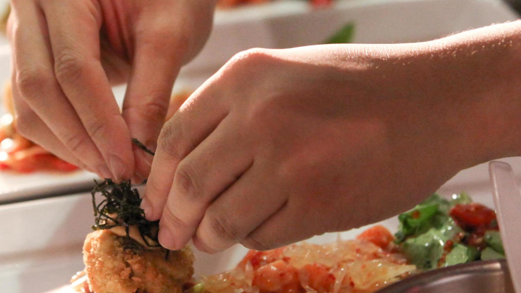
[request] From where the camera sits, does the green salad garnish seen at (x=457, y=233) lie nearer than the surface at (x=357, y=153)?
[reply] No.
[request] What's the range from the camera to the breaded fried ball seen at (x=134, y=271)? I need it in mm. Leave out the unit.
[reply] 609
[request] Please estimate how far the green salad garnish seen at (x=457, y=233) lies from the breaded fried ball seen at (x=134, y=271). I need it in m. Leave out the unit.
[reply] 0.149
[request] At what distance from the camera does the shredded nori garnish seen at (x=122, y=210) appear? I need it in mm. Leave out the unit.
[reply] 614
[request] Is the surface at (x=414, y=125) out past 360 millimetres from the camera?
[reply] Yes.
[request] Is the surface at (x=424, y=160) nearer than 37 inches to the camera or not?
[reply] Yes.
